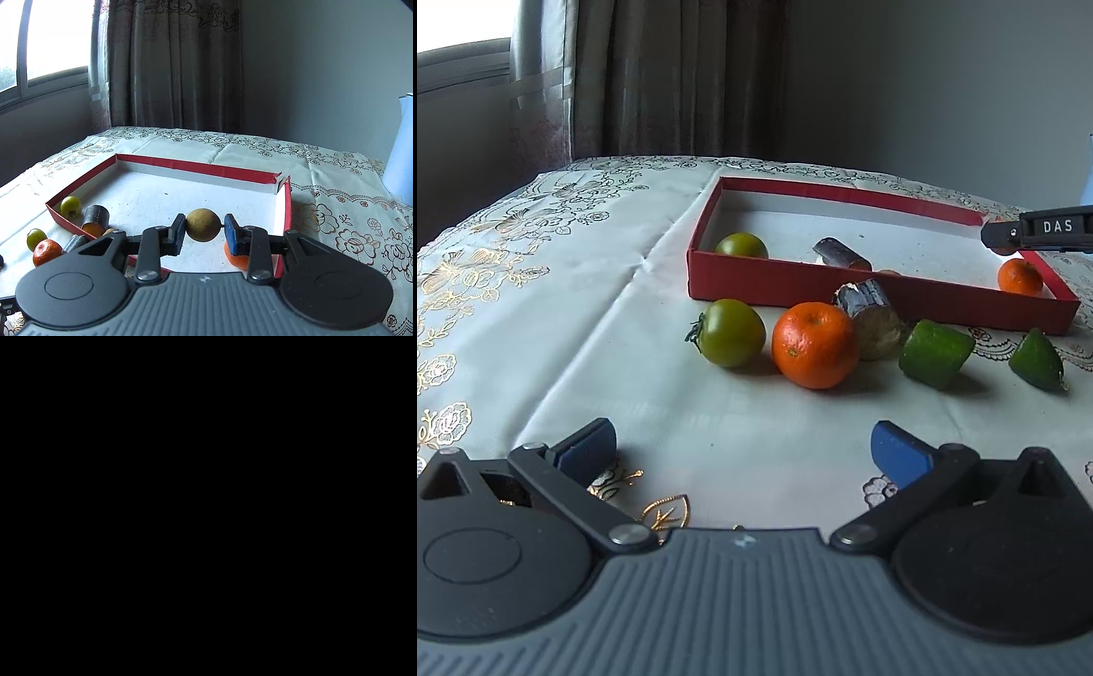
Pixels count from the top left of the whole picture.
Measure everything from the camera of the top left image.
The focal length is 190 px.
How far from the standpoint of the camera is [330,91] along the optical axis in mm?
789

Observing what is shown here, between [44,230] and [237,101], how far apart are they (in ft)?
4.11

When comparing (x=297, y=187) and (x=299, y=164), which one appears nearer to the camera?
(x=297, y=187)

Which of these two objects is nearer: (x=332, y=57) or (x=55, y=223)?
(x=55, y=223)

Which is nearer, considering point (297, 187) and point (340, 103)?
point (297, 187)

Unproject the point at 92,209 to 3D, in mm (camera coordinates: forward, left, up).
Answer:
(212, 142, -47)

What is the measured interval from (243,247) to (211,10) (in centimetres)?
127.2

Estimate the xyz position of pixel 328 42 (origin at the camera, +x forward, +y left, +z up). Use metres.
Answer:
(0.677, -0.649, 0.676)

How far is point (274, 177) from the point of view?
285mm

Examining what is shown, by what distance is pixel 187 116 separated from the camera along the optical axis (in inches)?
38.32

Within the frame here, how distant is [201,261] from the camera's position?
0.635 feet

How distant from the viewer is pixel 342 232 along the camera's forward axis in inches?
8.32

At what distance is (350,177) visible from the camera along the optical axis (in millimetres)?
342

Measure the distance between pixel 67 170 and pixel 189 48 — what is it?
2.586 feet

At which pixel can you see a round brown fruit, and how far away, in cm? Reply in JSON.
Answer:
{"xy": [203, 225], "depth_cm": 12.3}

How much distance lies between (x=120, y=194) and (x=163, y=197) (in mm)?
76

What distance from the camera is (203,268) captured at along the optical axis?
0.18 m

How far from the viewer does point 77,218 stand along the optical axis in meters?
0.24
